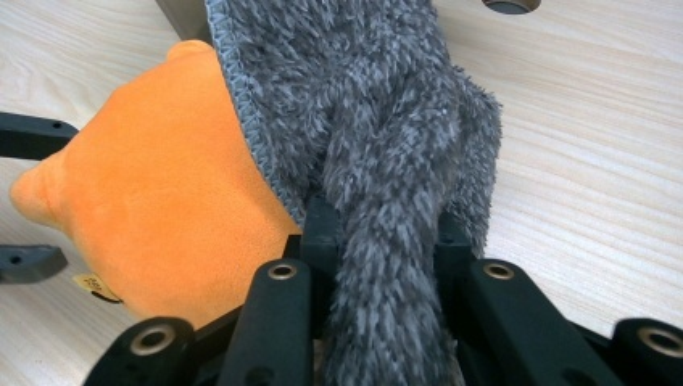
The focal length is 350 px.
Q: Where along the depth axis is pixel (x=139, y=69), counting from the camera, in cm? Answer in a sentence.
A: In this image, the depth of pixel (x=139, y=69) is roughly 29.2 cm.
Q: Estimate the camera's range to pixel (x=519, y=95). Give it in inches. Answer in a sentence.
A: The range from the camera to pixel (x=519, y=95) is 9.7 in.
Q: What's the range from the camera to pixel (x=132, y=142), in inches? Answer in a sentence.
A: From the viewpoint of this photo, pixel (x=132, y=142) is 4.7 in away.
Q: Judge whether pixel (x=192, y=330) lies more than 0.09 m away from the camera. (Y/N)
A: N
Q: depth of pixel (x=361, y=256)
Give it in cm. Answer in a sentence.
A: The camera is separated from pixel (x=361, y=256) by 7.4 cm.
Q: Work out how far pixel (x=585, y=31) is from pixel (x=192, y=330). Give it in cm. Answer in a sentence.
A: The distance of pixel (x=585, y=31) from pixel (x=192, y=330) is about 34.4 cm.
